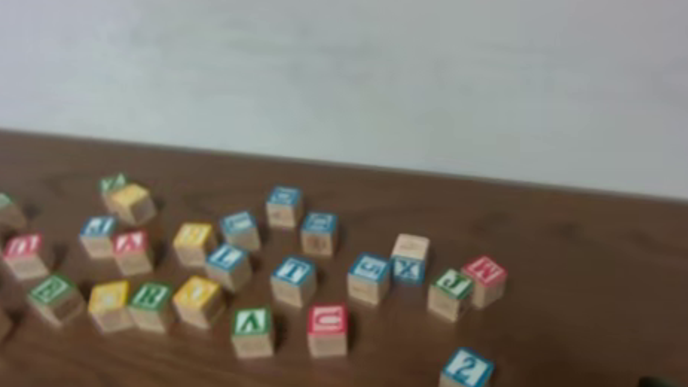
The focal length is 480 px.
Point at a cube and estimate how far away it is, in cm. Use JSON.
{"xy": [468, 369], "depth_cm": 35.8}
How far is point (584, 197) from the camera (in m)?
0.559
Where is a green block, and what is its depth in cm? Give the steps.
Position in the image: (253, 319)
Endpoints: (234, 321), (271, 321)
Span in pixels = 271 - 234 = 37 px
True span ≈ 3.1 cm
Distance = focal length · true span / span in pixels = 480 · 3.1 / 37 = 40.2 cm
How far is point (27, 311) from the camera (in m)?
0.443
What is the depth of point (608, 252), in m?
0.492
